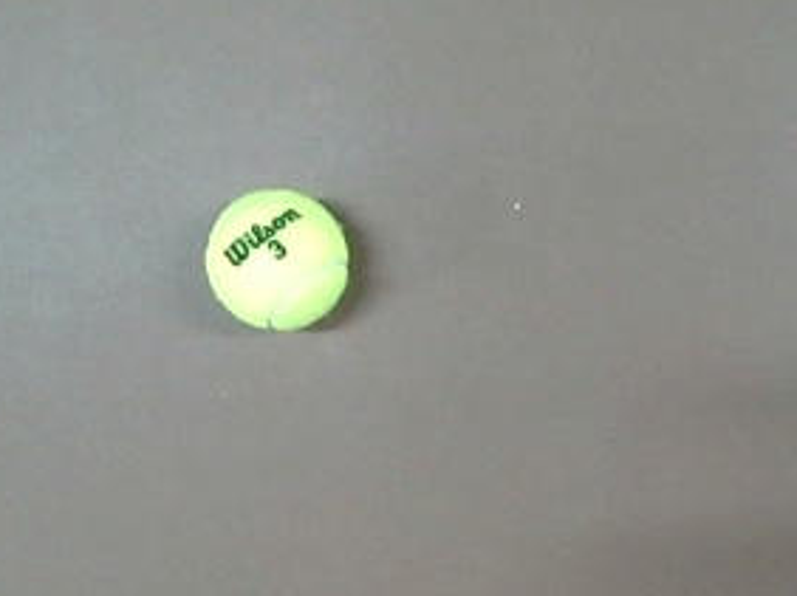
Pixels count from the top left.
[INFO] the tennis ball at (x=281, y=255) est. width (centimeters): 6.9
